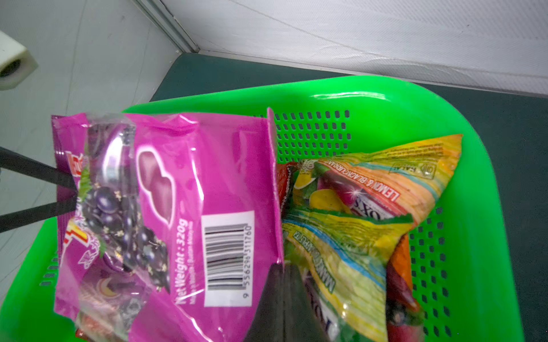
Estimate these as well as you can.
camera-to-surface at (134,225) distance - 10.5 centimetres
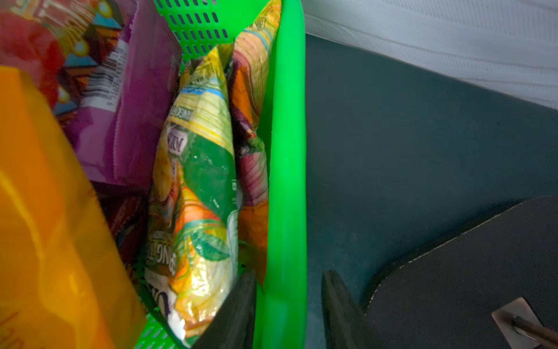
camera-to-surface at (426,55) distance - 21.4 centimetres
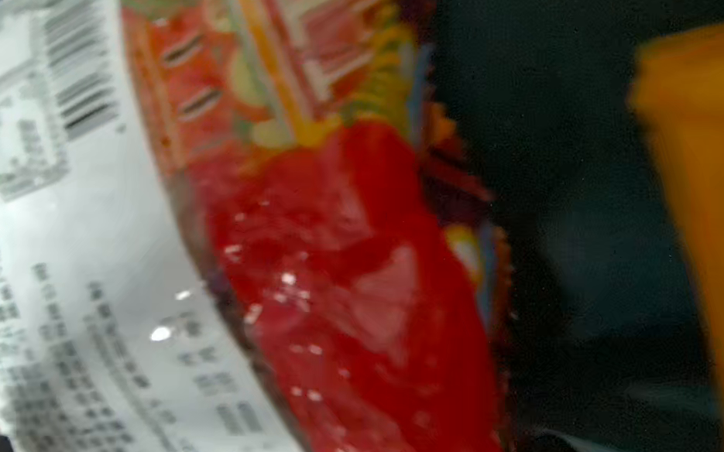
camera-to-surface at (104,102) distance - 7.0 centimetres
